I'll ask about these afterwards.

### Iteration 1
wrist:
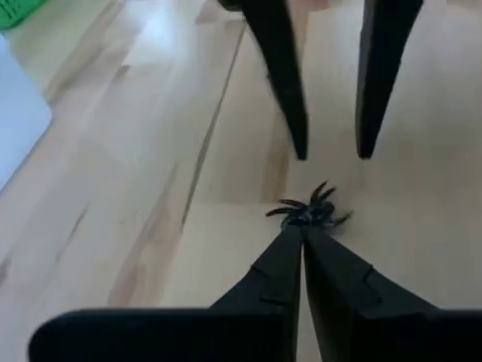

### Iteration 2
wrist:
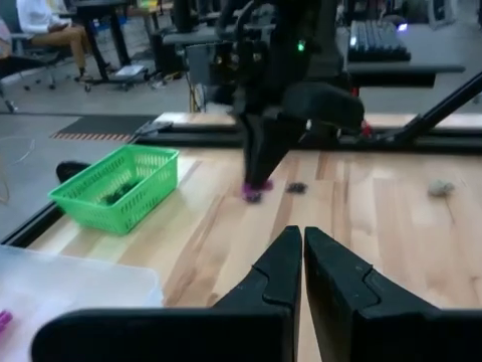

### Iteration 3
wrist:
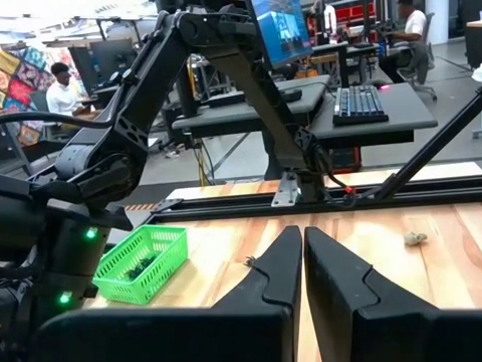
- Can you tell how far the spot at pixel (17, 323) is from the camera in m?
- Somewhere near 0.276 meters.
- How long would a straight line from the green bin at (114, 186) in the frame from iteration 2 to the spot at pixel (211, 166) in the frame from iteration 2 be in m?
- My estimate is 0.158 meters.
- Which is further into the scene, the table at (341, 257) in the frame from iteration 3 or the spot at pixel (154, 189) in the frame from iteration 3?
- The spot at pixel (154, 189) in the frame from iteration 3 is more distant.
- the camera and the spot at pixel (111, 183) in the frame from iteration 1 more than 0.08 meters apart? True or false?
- true
